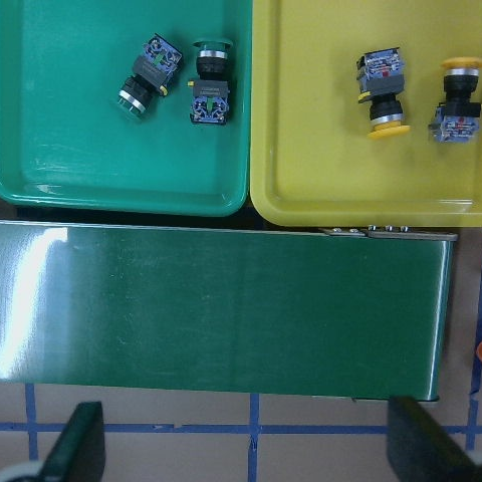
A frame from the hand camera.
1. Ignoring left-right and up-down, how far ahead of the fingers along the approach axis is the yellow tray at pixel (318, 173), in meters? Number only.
0.322
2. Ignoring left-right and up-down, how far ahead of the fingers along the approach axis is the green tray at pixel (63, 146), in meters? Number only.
0.324
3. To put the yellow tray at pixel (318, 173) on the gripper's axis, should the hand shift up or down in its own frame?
up
